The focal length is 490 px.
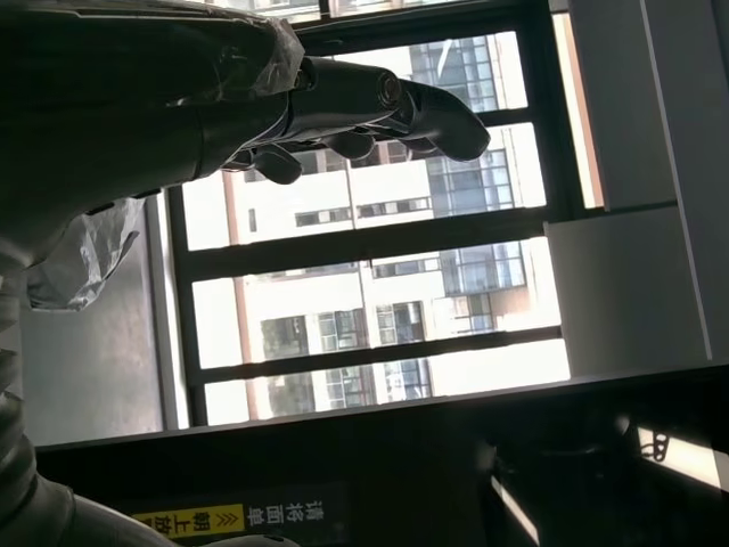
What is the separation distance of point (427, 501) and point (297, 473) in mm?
99

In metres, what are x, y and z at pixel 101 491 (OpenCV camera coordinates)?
(-0.206, 0.171, 0.375)

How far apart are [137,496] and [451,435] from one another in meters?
0.248

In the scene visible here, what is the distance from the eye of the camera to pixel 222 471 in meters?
0.373

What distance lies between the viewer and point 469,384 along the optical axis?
2.337 meters

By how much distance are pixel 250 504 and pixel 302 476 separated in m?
0.045

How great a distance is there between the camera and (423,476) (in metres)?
0.365

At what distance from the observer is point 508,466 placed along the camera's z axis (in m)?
0.364

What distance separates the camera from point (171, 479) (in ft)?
1.227

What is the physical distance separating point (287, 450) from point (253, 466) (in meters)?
0.029

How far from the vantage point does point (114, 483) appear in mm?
375

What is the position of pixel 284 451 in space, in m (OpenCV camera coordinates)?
(-0.062, 0.137, 0.373)

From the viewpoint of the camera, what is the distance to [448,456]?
36.7 centimetres

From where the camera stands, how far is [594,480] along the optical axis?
1.179 feet

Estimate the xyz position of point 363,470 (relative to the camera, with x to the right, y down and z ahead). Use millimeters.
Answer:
(-1, 148, 369)

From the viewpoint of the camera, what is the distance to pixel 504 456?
14.37 inches

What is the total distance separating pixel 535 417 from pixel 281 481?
0.197 meters
